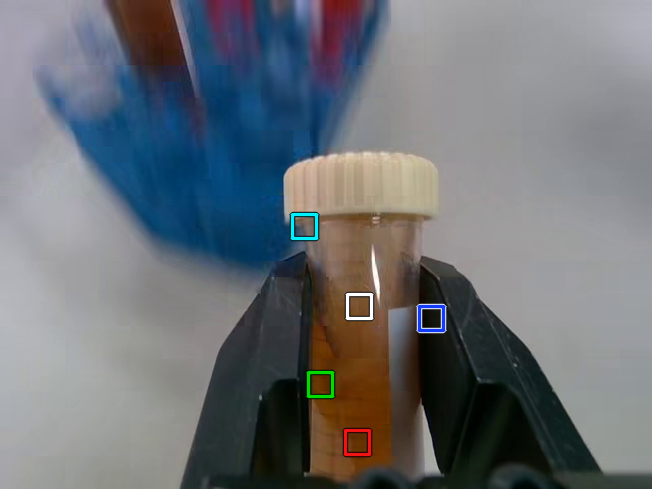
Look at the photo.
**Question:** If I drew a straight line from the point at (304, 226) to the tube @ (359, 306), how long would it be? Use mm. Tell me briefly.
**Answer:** Around 21 millimeters, point to point.

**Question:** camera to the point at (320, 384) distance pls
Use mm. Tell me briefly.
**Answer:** Somewhere near 82 millimeters.

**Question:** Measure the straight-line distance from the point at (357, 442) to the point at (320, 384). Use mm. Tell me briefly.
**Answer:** Close to 13 millimeters.

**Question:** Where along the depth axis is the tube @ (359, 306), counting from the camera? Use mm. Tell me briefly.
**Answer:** Estimated at 79 millimeters.

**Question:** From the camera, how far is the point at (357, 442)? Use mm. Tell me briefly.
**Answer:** The point at (357, 442) sits about 80 millimeters away.

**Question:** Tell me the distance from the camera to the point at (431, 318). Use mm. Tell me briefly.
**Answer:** Around 78 millimeters.

